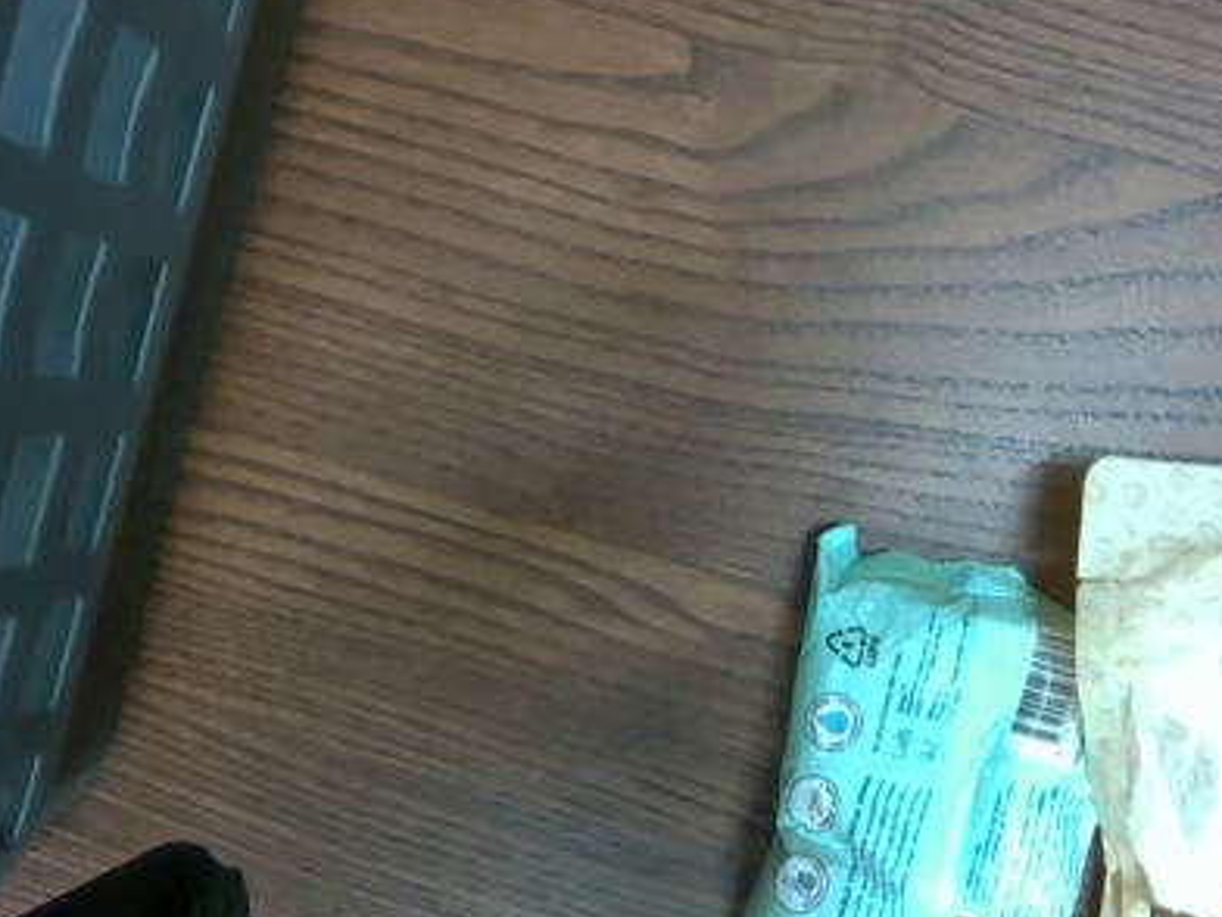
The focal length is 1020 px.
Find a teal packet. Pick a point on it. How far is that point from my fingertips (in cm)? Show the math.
Where the fingertips would meet: at (714, 904), depth: about 9.5 cm
Teal packet: at (918, 890), depth: about 22.6 cm
Forward = object depth - fingertip depth = 22.6 - 9.5 = 13.1 cm
Right of the fingertips: about 4.4 cm
Down from the fingertips: about 4.3 cm
Distance = sqrt(forward^2 + right^2 + down^2) = sqrt(13.1^2 + 4.4^2 + 4.3^2) = 14.5 cm
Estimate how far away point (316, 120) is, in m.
0.249
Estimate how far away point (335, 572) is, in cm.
25.8
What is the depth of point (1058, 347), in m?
0.242
